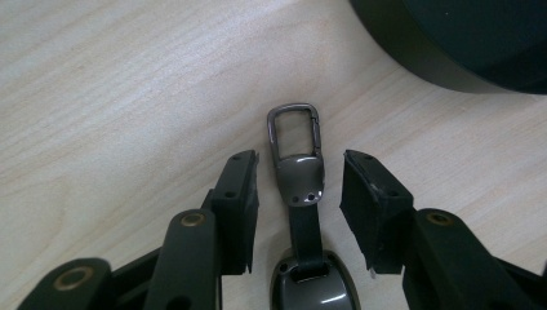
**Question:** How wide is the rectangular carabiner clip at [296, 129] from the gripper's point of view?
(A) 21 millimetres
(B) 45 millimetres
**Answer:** (A)

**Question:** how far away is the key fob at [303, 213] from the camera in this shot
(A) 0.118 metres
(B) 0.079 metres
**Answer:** (A)

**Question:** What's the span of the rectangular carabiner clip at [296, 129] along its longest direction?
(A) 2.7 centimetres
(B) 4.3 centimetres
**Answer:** (B)

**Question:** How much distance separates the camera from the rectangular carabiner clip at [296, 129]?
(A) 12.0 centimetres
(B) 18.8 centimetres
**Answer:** (A)

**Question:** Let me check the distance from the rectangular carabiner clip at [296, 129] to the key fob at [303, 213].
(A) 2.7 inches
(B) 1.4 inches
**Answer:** (B)

